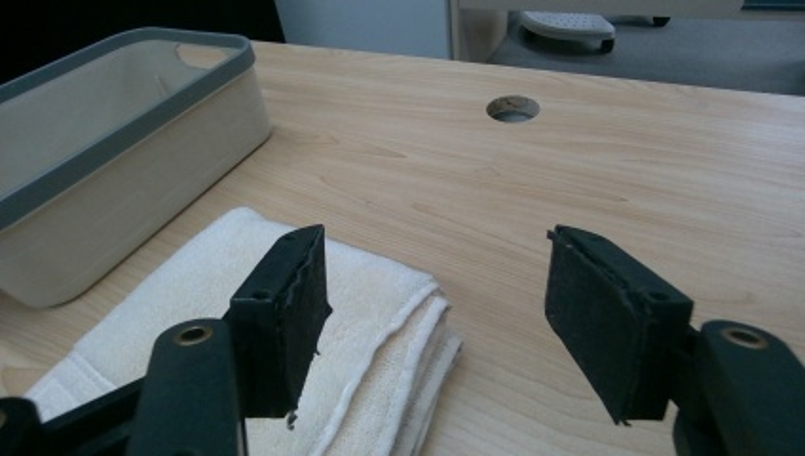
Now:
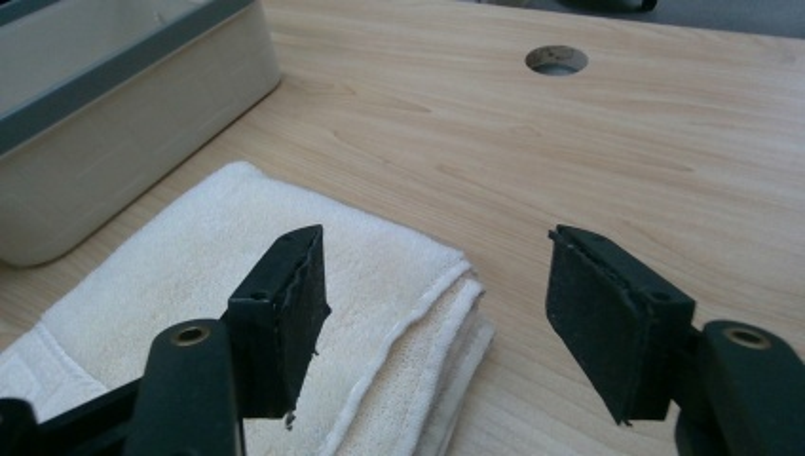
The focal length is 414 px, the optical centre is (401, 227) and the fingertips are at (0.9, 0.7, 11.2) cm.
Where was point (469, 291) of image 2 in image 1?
[437, 306]
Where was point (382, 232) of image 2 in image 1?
[365, 262]
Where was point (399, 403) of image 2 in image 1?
[383, 399]
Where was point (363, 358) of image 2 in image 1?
[352, 364]
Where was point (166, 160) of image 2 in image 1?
[171, 208]
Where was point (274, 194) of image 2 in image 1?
[273, 234]
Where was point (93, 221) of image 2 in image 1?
[106, 264]
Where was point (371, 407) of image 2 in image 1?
[360, 403]
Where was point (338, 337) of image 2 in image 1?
[331, 349]
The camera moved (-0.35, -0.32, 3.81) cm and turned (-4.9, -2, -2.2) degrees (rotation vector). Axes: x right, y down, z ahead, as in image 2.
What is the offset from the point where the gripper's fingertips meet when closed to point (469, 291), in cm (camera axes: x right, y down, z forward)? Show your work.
Same point in image 1: (437, 306)
Lens distortion: small
Without the rotation = (437, 306) rotated by (4.9, 2, 2.2) degrees = (449, 272)
Shift in x = 449 - 469 = -20 px
Pixels from centre = 449 - 401 = 48 px
Depth = (focal length × move right - pixels from centre × move ahead) / shift = (414 × (-0.35) - 48 × 3.81) / (-20) = (-144.9 - 182.88) / (-20) = -327.78 / (-20) = 16.4 cm
Right of the camera = (x - centre x) × depth / focal length = (469 - 401) × 16.4 / 414 = 2.7 cm
Down from the camera = (y - centre y) × depth / focal length = (291 - 227) × 16.4 / 414 = 2.5 cm
Offset = (right, down, depth) - fingertips = (2.7, 2.5, 16.4) - (0.9, 0.7, 11.2) = (1.8, 1.8, 5.2) cm
Is that point where the fingertips would close? no
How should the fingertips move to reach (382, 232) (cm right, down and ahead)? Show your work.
Same point in image 1: (365, 262)
Lens distortion: small
Without the rotation = (365, 262) rotated by (4.9, 2, 2.2) degrees = (379, 225)
Shift in y = 225 - 232 = -7 px, too small to triangulate
Estimated depth ≈ 17.2 cm
Right of the camera = (x - centre x) × depth / focal length = (382 - 401) × 17.2 / 414 = -0.8 cm
Down from the camera = (y - centre y) × depth / focal length = (232 - 227) × 17.2 / 414 = 0.2 cm
Offset = (right, down, depth) - fingertips = (-0.8, 0.2, 17.2) - (0.9, 0.7, 11.2) = (-1.7, -0.5, 6.0) cm
Is that point where the fingertips would close? no
